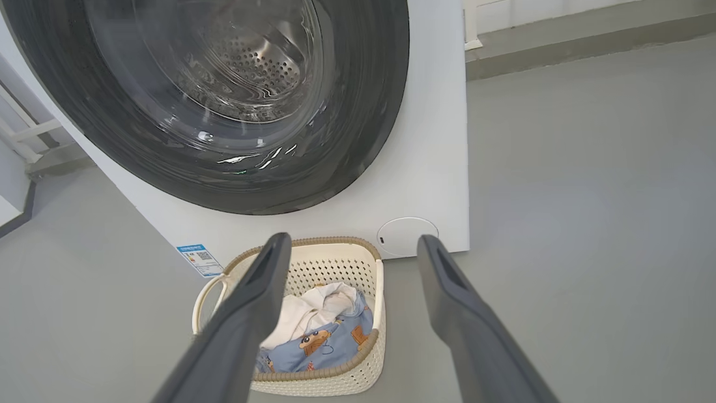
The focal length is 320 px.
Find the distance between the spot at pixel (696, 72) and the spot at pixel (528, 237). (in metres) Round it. Around 0.73 m.
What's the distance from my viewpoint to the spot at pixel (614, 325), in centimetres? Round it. Around 44 cm.
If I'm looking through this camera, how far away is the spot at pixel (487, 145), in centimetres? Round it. Around 81 cm.
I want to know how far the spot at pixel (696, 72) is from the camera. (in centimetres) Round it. Around 81 cm.
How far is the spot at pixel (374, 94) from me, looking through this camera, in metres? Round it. Around 0.34 m.
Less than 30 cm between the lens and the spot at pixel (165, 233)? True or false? False.
